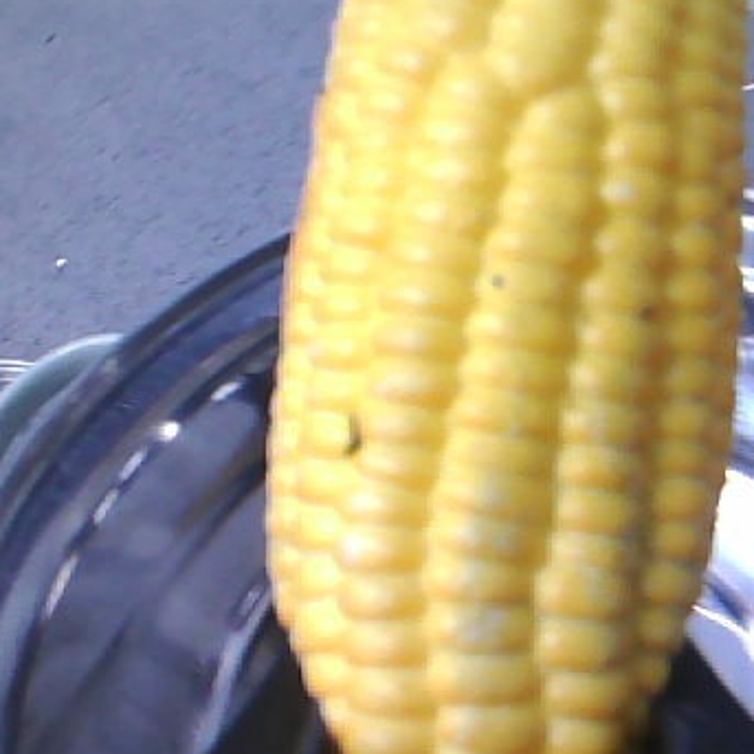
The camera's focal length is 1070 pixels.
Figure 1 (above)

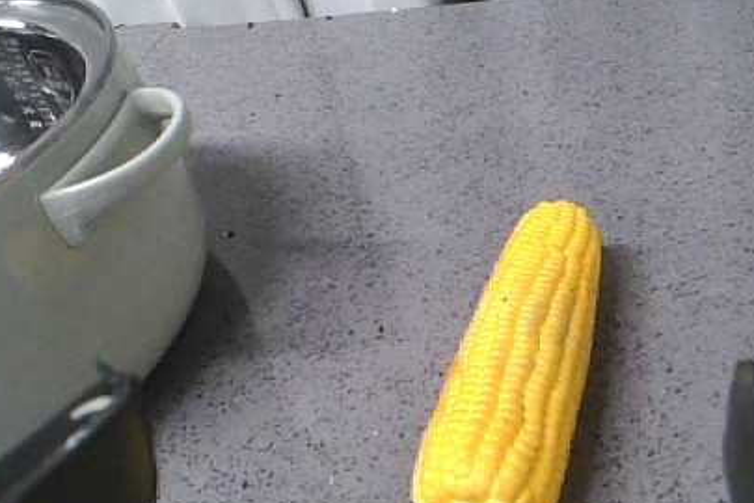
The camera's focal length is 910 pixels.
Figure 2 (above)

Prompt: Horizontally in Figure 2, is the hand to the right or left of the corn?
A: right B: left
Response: B

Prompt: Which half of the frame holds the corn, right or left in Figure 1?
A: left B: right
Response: B

